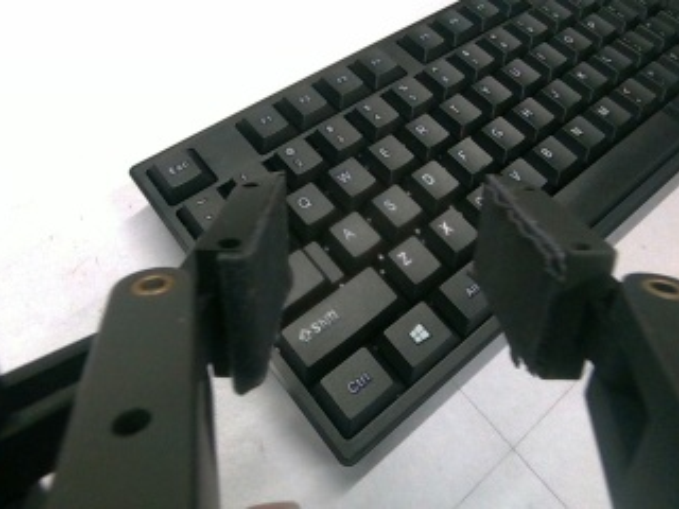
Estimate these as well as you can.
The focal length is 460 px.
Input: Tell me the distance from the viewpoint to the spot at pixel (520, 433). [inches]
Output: 5.6 inches
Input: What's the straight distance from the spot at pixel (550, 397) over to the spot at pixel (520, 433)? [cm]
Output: 1.7 centimetres
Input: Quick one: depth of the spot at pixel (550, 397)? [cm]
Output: 14.9 centimetres
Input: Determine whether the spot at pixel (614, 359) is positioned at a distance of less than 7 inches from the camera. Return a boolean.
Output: True
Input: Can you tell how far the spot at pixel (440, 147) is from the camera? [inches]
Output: 6.9 inches
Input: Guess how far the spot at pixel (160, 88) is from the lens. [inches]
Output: 8.4 inches
